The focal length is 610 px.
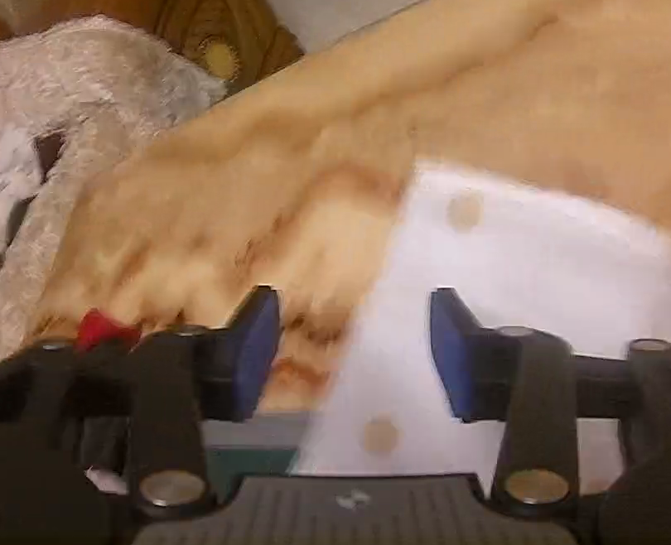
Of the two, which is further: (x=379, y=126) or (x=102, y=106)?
(x=102, y=106)

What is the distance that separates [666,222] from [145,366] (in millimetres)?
202

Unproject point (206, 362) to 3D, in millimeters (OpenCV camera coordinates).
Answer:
(-17, 12, 83)

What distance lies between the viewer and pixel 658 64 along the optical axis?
0.777 feet

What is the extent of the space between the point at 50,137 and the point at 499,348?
3.831 feet

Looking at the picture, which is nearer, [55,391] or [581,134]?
[55,391]

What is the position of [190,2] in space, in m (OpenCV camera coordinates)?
(-0.306, -0.552, 1.180)

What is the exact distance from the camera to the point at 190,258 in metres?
0.426

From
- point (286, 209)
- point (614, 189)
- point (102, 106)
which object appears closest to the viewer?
point (614, 189)

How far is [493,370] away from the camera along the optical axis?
0.277 feet

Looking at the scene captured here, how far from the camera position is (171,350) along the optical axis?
0.080m

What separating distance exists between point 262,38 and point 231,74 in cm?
15.6

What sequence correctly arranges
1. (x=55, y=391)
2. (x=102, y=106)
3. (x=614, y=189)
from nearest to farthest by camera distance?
(x=55, y=391), (x=614, y=189), (x=102, y=106)

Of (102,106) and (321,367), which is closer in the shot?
(321,367)

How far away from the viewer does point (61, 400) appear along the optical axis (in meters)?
0.065

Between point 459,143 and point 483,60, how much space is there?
0.054 metres

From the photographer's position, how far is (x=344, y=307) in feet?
1.005

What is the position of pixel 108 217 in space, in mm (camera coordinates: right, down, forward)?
(-215, -47, 560)

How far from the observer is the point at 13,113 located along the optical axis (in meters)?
1.135

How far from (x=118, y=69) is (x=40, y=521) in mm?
1095

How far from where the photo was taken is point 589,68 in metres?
0.263

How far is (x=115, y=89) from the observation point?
1012 mm
